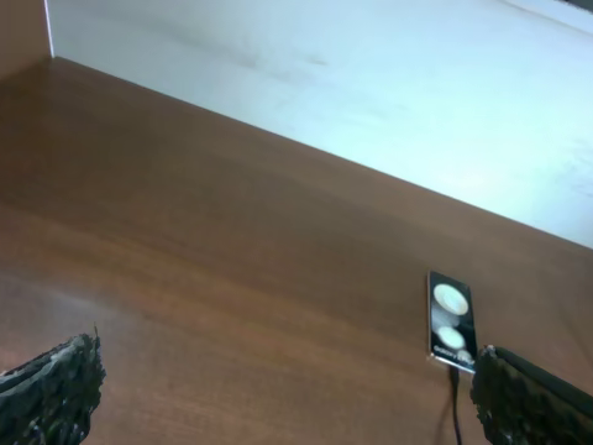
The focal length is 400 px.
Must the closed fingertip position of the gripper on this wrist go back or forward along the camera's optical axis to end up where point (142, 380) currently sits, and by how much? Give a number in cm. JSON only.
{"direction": "forward", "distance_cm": 30.1}

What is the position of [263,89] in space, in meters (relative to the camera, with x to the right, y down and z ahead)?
(-0.066, -0.267, 0.806)

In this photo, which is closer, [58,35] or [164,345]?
[164,345]

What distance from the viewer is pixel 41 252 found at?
0.468 m

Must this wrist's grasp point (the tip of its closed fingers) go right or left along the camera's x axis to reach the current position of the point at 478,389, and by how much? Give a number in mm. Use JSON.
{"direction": "right", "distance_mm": 47}

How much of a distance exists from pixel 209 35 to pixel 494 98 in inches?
21.63

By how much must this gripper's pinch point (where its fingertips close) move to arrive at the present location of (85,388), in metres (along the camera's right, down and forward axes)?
(-0.045, 0.003, -0.008)

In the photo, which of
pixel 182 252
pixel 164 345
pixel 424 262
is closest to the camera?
pixel 164 345

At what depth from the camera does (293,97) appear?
0.804 m

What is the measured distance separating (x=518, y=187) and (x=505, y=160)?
2.91 inches

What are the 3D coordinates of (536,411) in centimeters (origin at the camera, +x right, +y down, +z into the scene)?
(4.7, 3.7, 7.7)

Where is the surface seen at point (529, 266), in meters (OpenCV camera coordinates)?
(0.447, 0.084, 0.765)

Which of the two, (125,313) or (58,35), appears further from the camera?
(58,35)

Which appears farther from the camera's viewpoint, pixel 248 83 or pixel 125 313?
pixel 248 83

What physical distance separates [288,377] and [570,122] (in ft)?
2.302

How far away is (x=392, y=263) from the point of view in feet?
2.125

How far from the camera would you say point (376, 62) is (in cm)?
74.0

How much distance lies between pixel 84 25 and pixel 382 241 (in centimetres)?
71.2

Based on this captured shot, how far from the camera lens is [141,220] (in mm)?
553

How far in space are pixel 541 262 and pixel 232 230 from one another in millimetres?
616

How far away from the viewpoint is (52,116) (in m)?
0.665

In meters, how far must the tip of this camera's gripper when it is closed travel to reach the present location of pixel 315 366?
0.395

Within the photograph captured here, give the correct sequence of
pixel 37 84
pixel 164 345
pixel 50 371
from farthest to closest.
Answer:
pixel 37 84 → pixel 164 345 → pixel 50 371

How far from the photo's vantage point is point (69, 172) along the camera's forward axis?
581 mm

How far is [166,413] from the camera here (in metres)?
0.380

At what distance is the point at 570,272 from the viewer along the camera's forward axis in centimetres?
79.6

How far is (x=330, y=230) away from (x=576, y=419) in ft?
1.957
